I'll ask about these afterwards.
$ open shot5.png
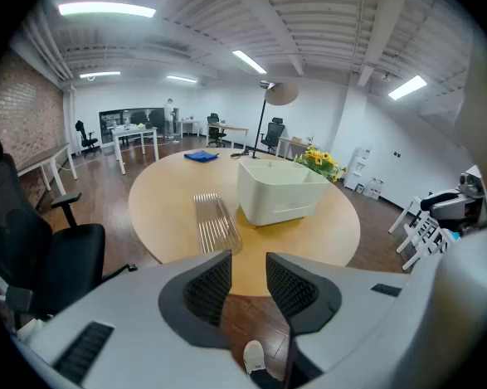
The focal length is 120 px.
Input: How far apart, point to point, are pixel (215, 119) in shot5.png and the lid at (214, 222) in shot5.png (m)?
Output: Roughly 4.3 metres.
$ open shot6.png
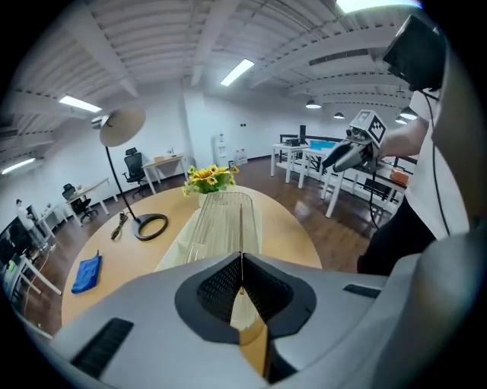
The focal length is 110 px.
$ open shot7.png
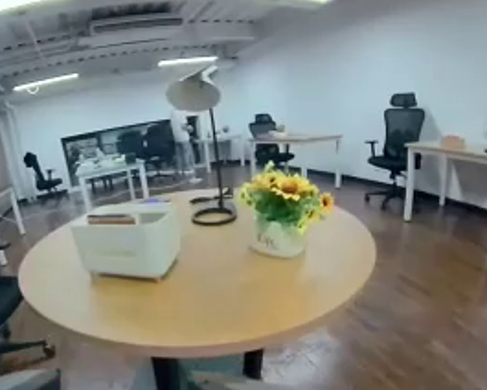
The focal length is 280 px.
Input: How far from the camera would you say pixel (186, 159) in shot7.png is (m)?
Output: Roughly 5.9 metres.
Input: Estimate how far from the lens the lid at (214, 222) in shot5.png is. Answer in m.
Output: Roughly 0.3 metres.
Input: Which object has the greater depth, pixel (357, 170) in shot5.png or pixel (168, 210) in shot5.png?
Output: Pixel (357, 170) in shot5.png.
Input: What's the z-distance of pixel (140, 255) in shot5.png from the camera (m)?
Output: Roughly 0.8 metres.
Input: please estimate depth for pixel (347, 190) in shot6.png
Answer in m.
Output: Roughly 1.9 metres.
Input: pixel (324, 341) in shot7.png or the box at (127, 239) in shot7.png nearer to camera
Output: The box at (127, 239) in shot7.png.
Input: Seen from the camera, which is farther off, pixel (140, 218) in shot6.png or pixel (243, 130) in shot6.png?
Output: Pixel (243, 130) in shot6.png.
